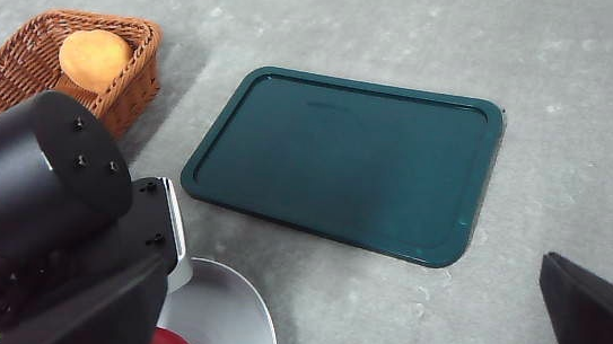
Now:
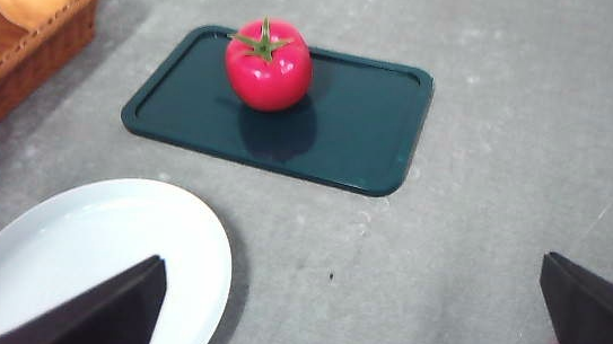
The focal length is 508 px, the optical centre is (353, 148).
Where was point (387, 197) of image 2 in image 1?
[448, 269]
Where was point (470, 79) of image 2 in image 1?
[550, 108]
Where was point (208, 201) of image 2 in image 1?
[261, 274]
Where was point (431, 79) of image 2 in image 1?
[502, 113]
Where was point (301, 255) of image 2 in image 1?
[354, 341]
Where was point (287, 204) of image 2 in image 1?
[339, 278]
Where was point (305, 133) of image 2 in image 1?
[359, 191]
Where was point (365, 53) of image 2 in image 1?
[426, 84]
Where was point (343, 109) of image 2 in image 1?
[400, 159]
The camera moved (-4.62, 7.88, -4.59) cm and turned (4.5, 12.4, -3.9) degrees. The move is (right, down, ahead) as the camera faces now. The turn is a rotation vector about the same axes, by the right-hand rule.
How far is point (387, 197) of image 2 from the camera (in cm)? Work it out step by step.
In image 1: (448, 269)
Lens distortion: small
Without the rotation = (448, 269) rotated by (-4.5, -12.4, 3.9) degrees = (328, 313)
Shift in y = 313 - 197 = 116 px
Pixels from centre = 313 - 148 = 165 px
Depth = (focal length × move down - pixels from centre × move ahead) / shift = (508 × 7.88 - 165 × (-4.59)) / 116 = (4003.04 - (-757.35)) / 116 = 4760.39 / 116 = 41.0 cm
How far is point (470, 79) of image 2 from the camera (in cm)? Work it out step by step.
In image 1: (550, 108)
Lens distortion: small
Without the rotation = (550, 108) rotated by (-4.5, -12.4, 3.9) degrees = (432, 158)
Shift in y = 158 - 79 = 79 px
Pixels from centre = 158 - 148 = 10 px
Depth = (focal length × move down - pixels from centre × move ahead) / shift = (508 × 7.88 - 10 × (-4.59)) / 79 = (4003.04 - (-45.9)) / 79 = 4048.94 / 79 = 51.3 cm
